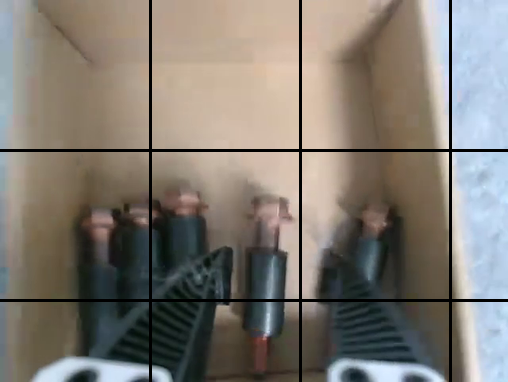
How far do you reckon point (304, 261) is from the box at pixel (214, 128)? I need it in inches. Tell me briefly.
3.0 in
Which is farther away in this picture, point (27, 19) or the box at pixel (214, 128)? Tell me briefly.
That's the box at pixel (214, 128).
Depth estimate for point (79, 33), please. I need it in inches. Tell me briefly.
Close to 6.1 in.
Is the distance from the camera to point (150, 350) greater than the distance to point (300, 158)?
no
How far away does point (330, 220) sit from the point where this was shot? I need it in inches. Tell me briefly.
About 6.6 in from the camera.
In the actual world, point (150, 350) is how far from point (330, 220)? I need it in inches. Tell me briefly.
I get 4.1 in.
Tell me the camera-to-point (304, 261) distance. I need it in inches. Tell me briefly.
6.5 in from the camera.
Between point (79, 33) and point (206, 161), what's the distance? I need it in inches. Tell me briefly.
Just about 3.0 in.
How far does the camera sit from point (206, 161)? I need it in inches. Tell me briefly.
The camera is 6.8 in from point (206, 161).
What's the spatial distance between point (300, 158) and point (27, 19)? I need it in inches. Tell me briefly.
Roughly 4.8 in in a straight line.
